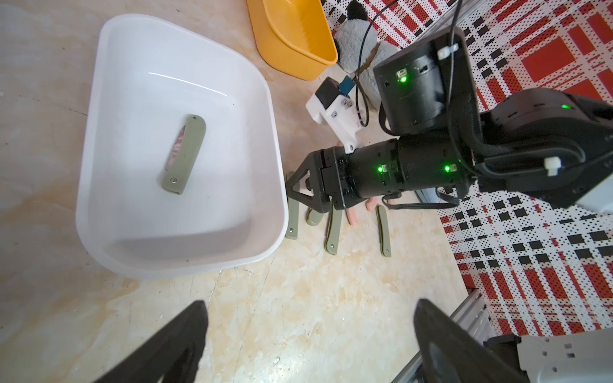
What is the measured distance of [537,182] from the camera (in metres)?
0.154

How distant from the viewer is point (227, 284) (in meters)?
0.239

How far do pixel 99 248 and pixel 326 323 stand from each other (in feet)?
0.865

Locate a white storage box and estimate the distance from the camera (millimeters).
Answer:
(166, 82), 270 millimeters

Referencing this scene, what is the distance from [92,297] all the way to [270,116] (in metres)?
0.234

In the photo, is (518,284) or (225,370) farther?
(518,284)

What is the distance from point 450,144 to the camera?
18.6 centimetres

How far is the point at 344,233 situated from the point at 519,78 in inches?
24.48

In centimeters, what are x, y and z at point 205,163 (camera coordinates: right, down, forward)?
(-12.8, -3.0, 26.6)

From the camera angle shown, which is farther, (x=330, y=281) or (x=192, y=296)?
(x=330, y=281)

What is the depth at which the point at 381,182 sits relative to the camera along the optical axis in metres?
0.227

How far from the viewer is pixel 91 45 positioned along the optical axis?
234 mm

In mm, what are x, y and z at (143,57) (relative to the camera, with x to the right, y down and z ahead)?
(-188, -141, 244)

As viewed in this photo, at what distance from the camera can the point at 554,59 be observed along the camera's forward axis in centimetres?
51.0

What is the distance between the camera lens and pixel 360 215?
41.8 cm

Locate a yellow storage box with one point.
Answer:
(291, 36)

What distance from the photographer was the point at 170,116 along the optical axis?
0.259 m

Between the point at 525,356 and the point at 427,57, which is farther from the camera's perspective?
the point at 525,356

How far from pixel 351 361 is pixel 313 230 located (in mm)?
177
